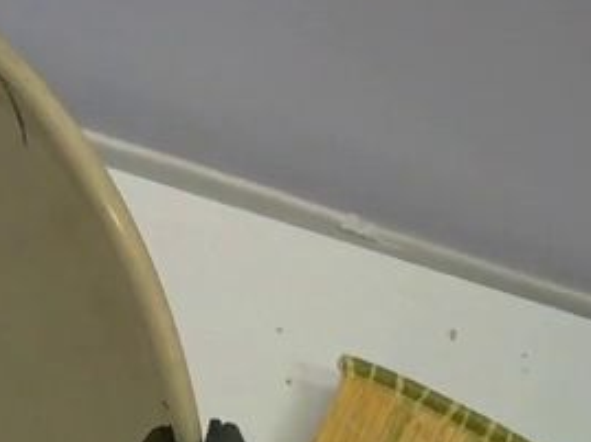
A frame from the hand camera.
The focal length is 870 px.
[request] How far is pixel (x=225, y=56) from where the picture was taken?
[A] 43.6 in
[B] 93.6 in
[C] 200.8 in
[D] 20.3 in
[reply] D
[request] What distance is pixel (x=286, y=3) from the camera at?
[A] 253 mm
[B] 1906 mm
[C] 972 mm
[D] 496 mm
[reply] D
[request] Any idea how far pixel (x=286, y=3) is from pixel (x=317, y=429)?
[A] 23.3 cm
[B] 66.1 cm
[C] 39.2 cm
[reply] A
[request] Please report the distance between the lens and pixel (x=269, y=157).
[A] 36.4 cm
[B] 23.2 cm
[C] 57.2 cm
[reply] C
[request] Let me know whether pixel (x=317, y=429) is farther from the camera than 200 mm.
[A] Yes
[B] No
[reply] A
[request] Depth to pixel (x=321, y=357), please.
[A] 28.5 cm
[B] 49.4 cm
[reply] B
